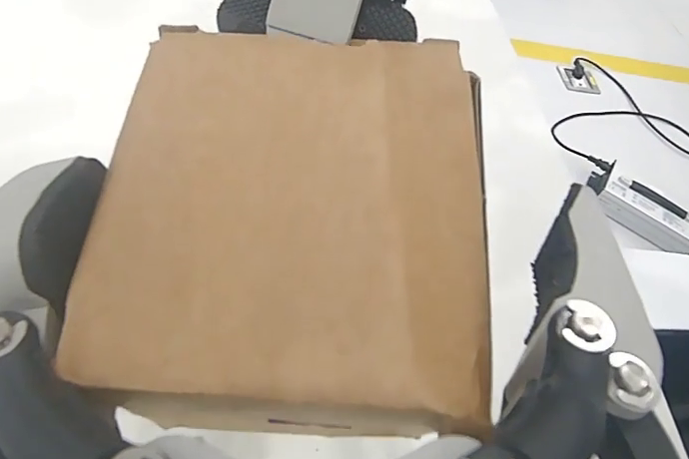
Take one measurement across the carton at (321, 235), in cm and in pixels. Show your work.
Physical size: about 8.1 cm
Endpoints: (90, 228), (486, 240)
Size in the image = sqrt((486 - 90)^2 + (240 - 228)^2) = 396 px
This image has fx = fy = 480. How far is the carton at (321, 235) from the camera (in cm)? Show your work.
Distance = focal length * physical size / size in the image = 480 * 8.1 / 396 = 9.8 cm
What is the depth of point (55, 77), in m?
0.349
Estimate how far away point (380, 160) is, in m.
0.106
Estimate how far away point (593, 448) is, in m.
0.069
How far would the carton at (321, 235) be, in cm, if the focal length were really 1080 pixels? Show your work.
Distance = focal length * physical size / size in the image = 1080 * 8.1 / 396 = 22.1 cm
